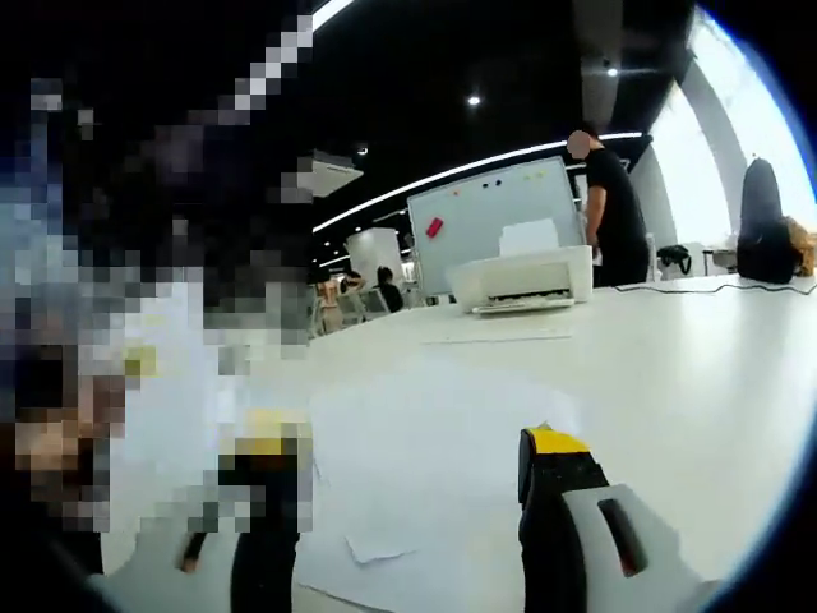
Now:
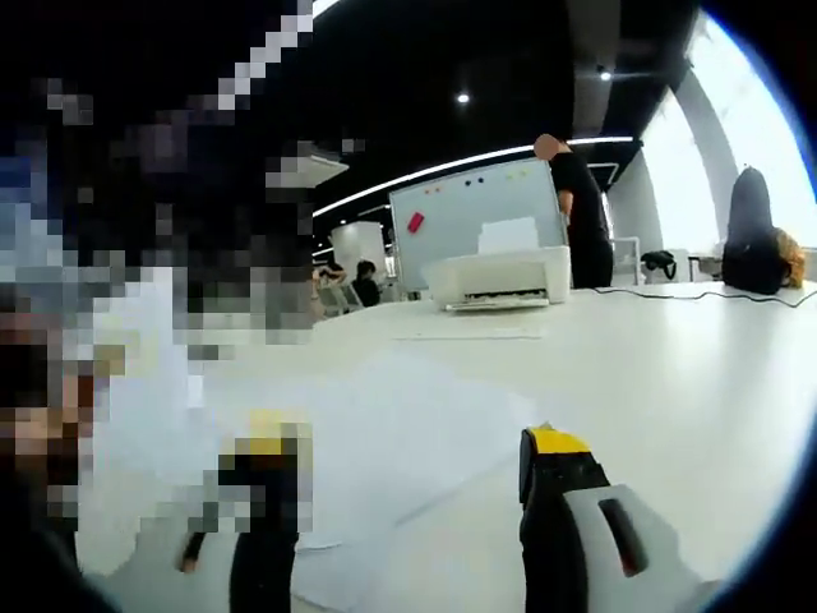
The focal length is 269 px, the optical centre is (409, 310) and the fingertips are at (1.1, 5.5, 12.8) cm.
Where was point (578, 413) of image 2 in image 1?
[601, 411]
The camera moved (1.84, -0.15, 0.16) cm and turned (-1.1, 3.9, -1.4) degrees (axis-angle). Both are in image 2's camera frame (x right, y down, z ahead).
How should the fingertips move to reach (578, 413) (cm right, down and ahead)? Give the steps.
In image 1: (601, 411)
Lens distortion: too large to triangulate
Depth by eye ≈ 16.7 cm
Right of the camera ≈ 13.1 cm
Down from the camera ≈ 8.0 cm
From the fingertips = (right, down, depth) - fingertips = (13.1, 8.0, 16.7) - (1.1, 5.5, 12.8) = (12.0, 2.5, 3.9) cm
If I closed now, would that point be between the fingertips? no
